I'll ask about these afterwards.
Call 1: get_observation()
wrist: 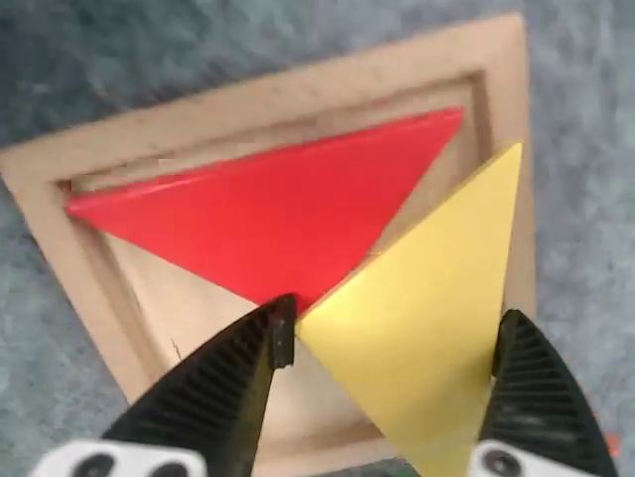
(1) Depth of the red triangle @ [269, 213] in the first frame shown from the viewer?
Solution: Relative to the camera, the red triangle @ [269, 213] in the first frame shown sits at a depth of 118mm.
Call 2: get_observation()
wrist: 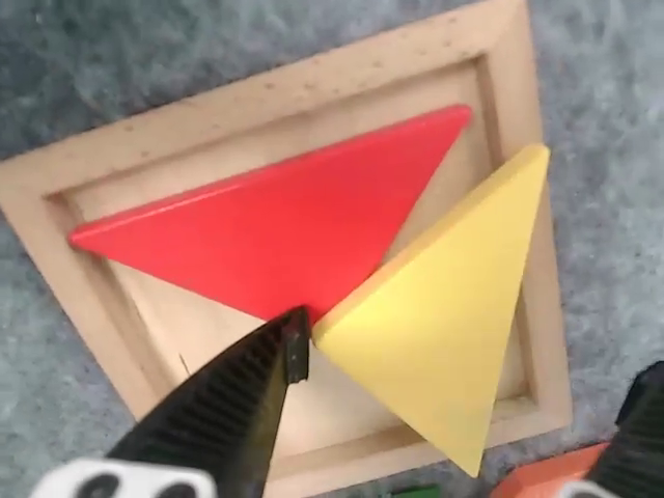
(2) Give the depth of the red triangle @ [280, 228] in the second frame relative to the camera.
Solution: From where the picture was taken, the red triangle @ [280, 228] in the second frame is about 118mm away.
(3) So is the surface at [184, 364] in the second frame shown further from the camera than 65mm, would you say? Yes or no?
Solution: Yes.
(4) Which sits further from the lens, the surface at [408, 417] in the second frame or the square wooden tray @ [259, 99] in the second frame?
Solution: When the square wooden tray @ [259, 99] in the second frame and the surface at [408, 417] in the second frame are compared by camera distance, the farther is the surface at [408, 417] in the second frame.
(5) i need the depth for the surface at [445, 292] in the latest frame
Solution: Along the camera's viewing axis, the surface at [445, 292] in the latest frame is 118mm out.
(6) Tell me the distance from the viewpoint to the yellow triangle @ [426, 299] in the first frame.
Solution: Looking through the camera, the yellow triangle @ [426, 299] in the first frame is about 113mm away.
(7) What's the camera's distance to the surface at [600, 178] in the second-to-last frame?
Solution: The distance from the camera to the surface at [600, 178] in the second-to-last frame is 125mm.
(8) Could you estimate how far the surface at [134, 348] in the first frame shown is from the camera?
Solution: The estimated depth of the surface at [134, 348] in the first frame shown from the camera is 128mm.
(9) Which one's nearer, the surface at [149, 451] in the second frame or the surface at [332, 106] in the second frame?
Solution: Between the surface at [332, 106] in the second frame and the surface at [149, 451] in the second frame, the nearer to the camera turns out to be the surface at [149, 451] in the second frame.
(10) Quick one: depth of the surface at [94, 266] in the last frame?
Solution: The camera depth at the surface at [94, 266] in the last frame is 121mm.
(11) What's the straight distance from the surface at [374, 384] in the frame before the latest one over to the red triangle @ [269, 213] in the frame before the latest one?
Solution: Between the surface at [374, 384] in the frame before the latest one and the red triangle @ [269, 213] in the frame before the latest one, the distance is 53mm.
